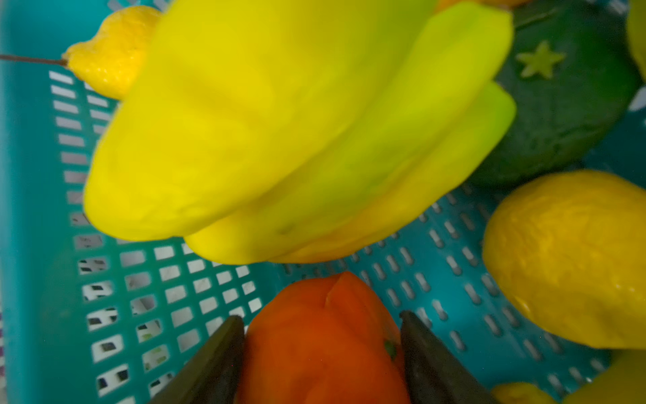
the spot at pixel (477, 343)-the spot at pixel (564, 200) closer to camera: The spot at pixel (564, 200).
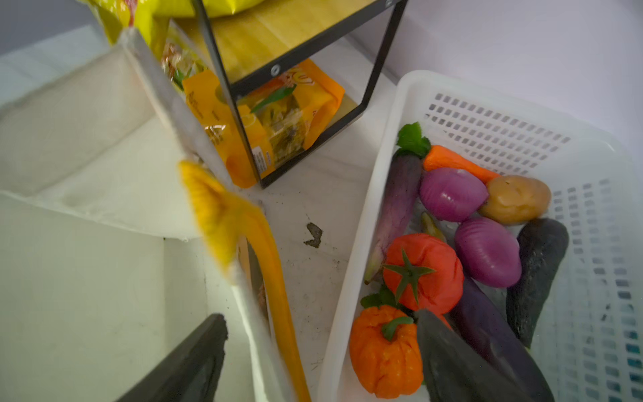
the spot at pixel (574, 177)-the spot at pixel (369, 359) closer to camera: The spot at pixel (369, 359).
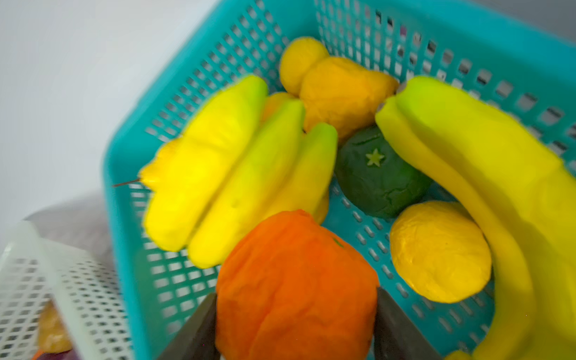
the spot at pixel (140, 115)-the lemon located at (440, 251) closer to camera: The lemon located at (440, 251).
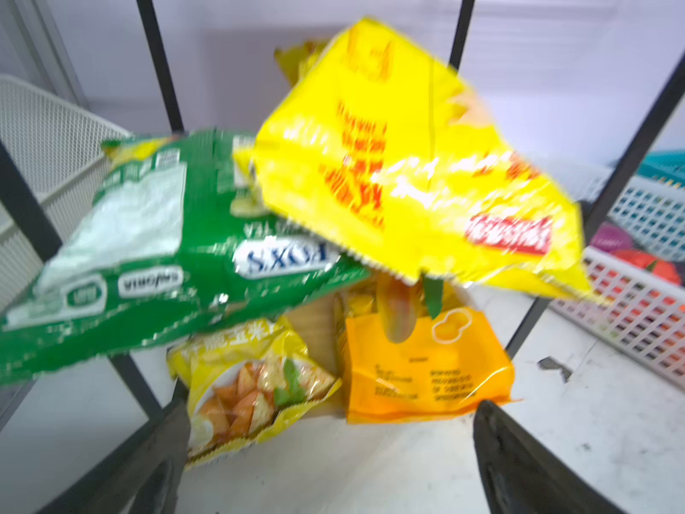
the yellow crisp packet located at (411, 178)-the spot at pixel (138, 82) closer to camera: The yellow crisp packet located at (411, 178).
